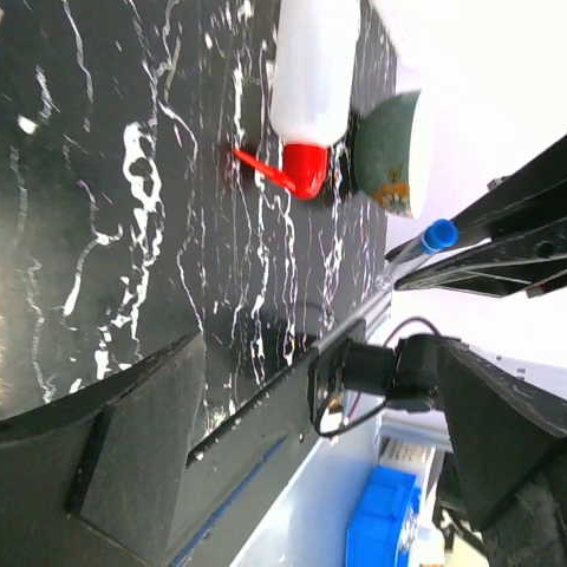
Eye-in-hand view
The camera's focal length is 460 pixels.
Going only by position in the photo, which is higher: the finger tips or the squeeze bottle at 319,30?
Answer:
the squeeze bottle at 319,30
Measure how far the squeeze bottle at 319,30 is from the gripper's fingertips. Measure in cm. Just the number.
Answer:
24.5
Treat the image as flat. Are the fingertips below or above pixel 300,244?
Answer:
below
